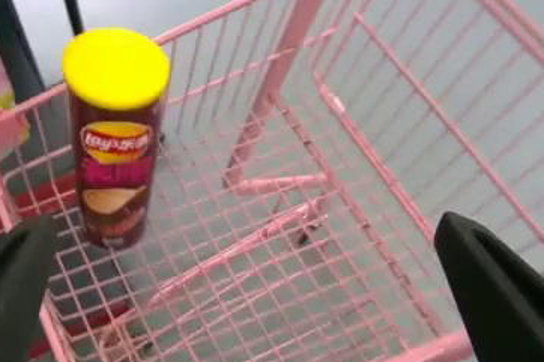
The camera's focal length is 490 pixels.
Which side of centre would the pink cart appear on in a copy of this photo wrongly mirrored left-to-right once, left or right?
Left
From the camera's view, does putting your hand on the right side of the yellow lid and pushing move the yellow lid toward the pink cart?
No
Suppose a cable pulls the yellow lid and the pink cart toward the lens at the same speed. Does the yellow lid arrive first?
Yes
Taking x to grow rightward, would the offset dx = x_centre - x_object for the yellow lid be positive or negative?
Positive
